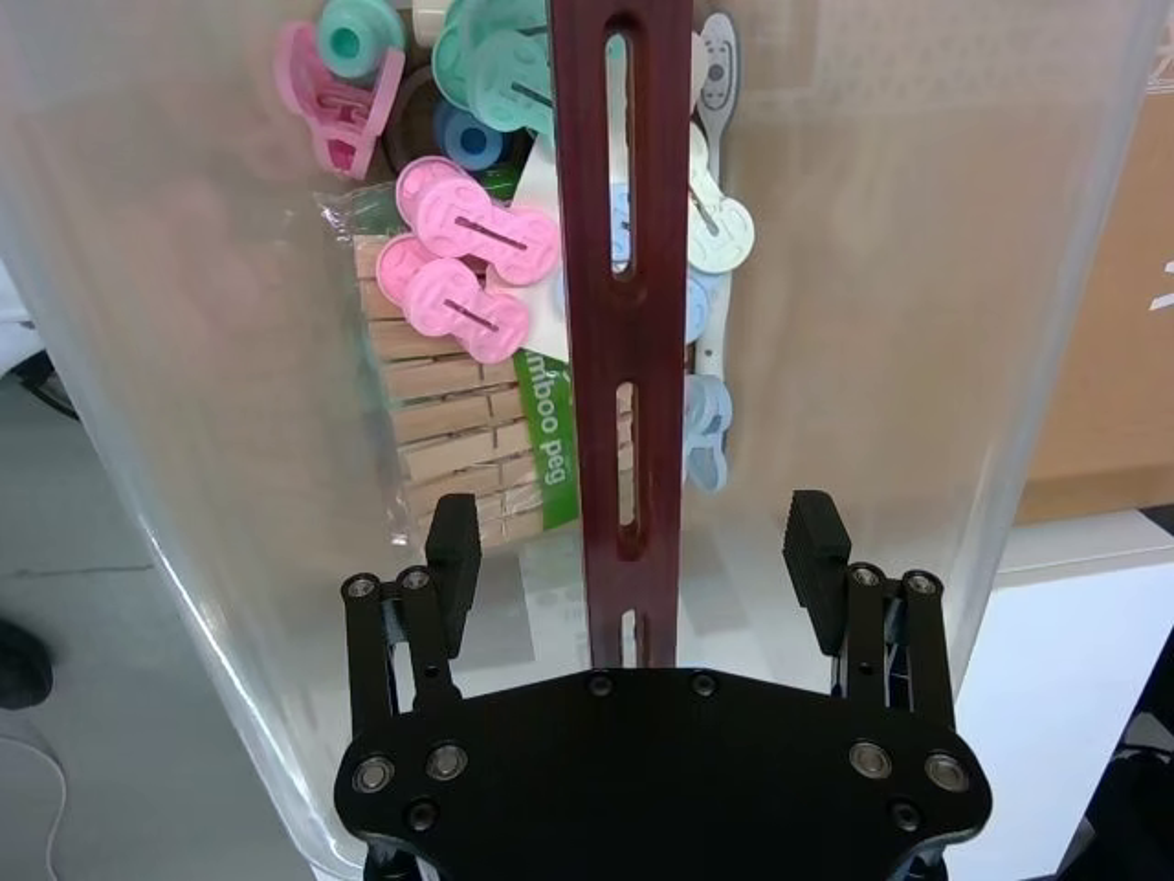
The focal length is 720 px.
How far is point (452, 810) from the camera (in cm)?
9.0
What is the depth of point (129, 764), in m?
1.088
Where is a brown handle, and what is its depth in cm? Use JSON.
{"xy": [630, 316], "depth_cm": 11.1}
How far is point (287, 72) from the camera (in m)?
0.205
